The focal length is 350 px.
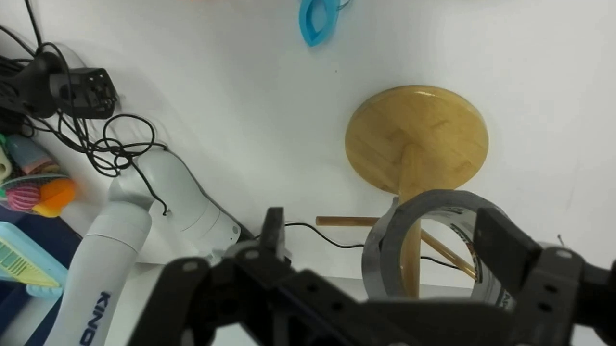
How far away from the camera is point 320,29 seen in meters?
0.349

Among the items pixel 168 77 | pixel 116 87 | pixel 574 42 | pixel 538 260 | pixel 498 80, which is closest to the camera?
pixel 538 260

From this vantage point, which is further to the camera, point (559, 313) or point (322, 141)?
point (322, 141)

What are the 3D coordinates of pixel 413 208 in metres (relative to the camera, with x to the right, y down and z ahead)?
(0.070, 0.023, 0.237)

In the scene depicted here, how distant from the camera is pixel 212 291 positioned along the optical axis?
109 mm

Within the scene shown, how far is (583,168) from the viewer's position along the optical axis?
0.391m

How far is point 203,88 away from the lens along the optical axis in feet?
1.473

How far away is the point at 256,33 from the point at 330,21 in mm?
87

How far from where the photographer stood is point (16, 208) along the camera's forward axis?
0.651 m

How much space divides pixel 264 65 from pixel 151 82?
169 mm

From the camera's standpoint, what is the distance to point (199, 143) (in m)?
0.521

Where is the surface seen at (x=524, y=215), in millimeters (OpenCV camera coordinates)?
(279, 53, 458)

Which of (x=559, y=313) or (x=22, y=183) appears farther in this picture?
(x=22, y=183)

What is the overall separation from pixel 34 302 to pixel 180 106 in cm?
83.6

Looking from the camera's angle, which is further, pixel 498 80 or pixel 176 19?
pixel 176 19

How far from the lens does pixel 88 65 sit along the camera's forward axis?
18.73 inches

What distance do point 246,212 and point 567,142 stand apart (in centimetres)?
45.8

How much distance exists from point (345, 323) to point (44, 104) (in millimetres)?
579

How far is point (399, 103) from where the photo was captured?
1.231 ft

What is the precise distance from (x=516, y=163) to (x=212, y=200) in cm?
45.7

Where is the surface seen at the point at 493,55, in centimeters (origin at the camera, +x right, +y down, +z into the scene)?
(17.4, -11.2, 33.4)

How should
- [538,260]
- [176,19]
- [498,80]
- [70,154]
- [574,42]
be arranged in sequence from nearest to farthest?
1. [538,260]
2. [574,42]
3. [498,80]
4. [176,19]
5. [70,154]

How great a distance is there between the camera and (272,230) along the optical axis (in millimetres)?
133
